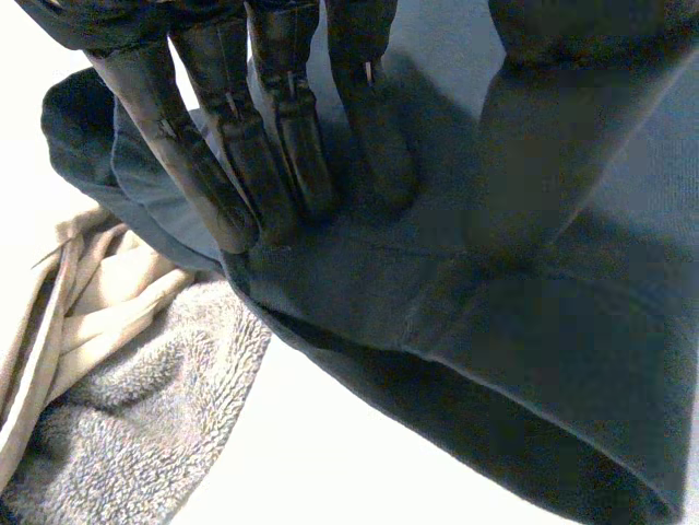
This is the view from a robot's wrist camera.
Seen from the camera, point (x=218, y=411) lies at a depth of 20.5 centimeters.
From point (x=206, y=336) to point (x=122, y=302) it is 5.8 centimeters.
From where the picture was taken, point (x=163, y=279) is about 25.2 centimeters away.
